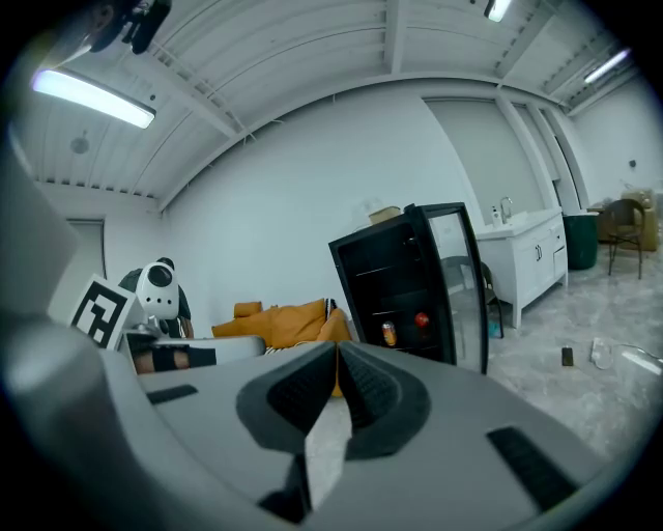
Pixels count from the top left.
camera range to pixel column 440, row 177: 117.2 cm.
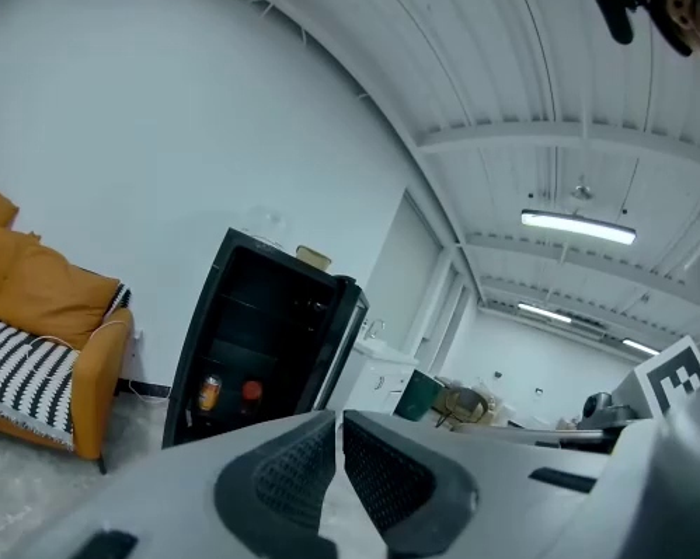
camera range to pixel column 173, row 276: 91.2 cm.
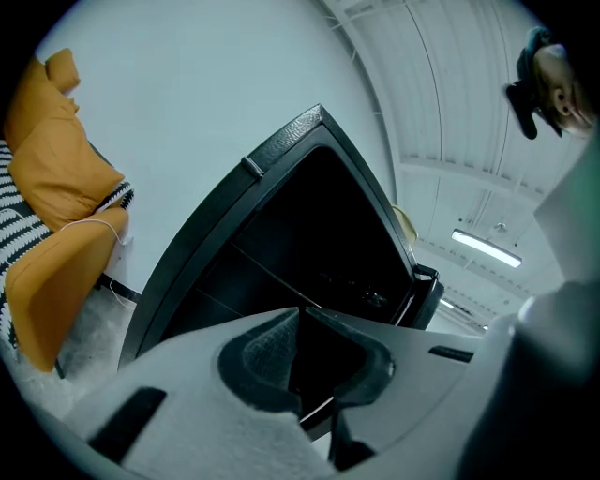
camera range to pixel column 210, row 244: 9.7 cm.
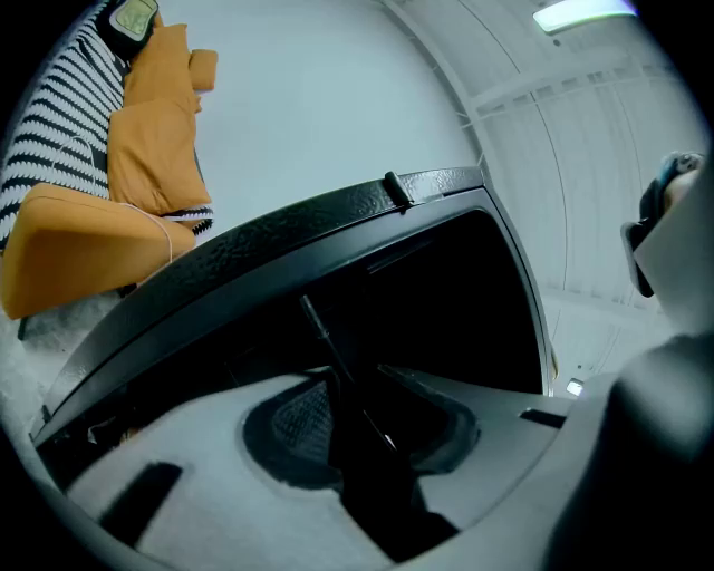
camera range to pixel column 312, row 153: 66.2 cm.
